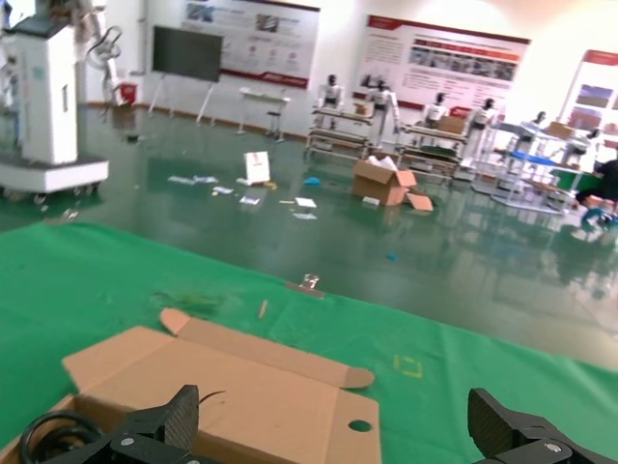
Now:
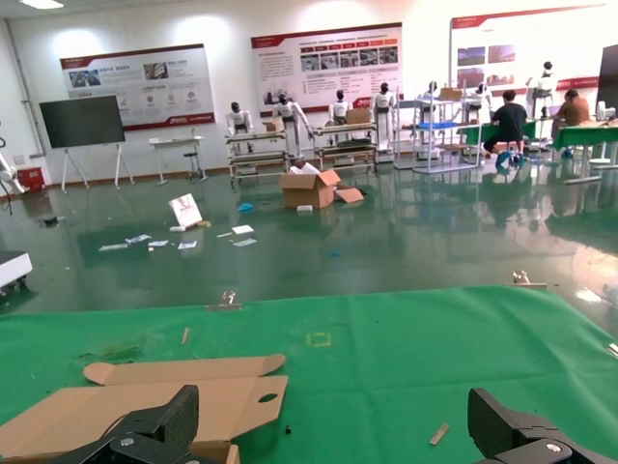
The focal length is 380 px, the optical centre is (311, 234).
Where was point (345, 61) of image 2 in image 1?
[456, 64]
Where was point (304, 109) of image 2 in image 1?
[398, 102]
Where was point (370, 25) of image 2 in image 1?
[496, 34]
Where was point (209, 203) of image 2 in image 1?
[276, 166]
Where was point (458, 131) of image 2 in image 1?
[552, 172]
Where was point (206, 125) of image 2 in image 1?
[297, 89]
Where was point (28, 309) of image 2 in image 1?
[92, 214]
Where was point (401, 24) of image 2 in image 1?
[529, 42]
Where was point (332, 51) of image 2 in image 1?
[446, 51]
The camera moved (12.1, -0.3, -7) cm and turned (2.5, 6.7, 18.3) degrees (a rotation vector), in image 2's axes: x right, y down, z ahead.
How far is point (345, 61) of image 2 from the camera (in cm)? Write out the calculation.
Match in image 1: (456, 64)
Lens distortion: small
Corrected for the turn = (456, 64) rotated by (-2.5, -6.7, -18.3) degrees = (351, 60)
Disparity in x = 351 − 345 = 6 px, too small to triangulate
Estimated depth ≈ 683.8 cm
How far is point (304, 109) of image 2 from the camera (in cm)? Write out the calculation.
Match in image 1: (398, 102)
Lens distortion: small
Corrected for the turn = (398, 102) rotated by (-2.5, -6.7, -18.3) degrees = (310, 109)
Disparity in x = 310 − 304 = 6 px, too small to triangulate
Estimated depth ≈ 705.4 cm
